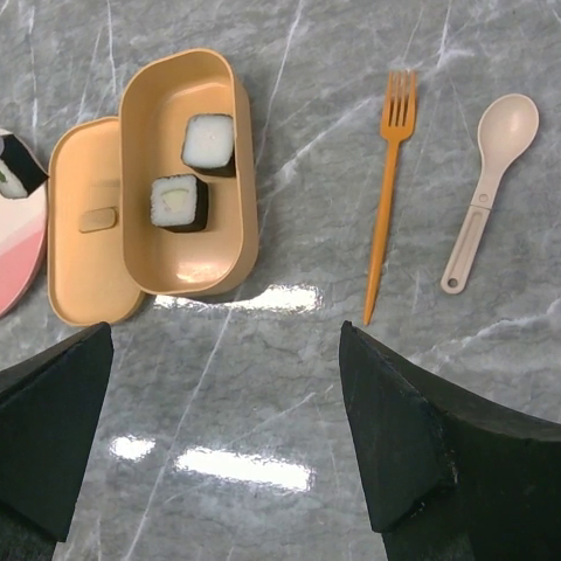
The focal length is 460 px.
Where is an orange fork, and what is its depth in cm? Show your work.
Location: (388, 187)
Edges: (364, 323), (406, 70)
Apparent size = √((406 - 364)² + (323 - 70)²) = 256 px
Actual size ≈ 18.5 cm
Depth = focal length · actual size / apparent size = 460 · 18.5 / 256 = 33.2 cm
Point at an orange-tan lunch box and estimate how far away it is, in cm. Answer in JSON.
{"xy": [198, 260], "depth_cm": 37.3}
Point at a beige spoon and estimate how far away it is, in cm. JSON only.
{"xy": [487, 187], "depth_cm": 29.2}
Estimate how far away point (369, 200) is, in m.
0.331
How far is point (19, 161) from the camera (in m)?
0.320
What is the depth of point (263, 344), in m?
0.347
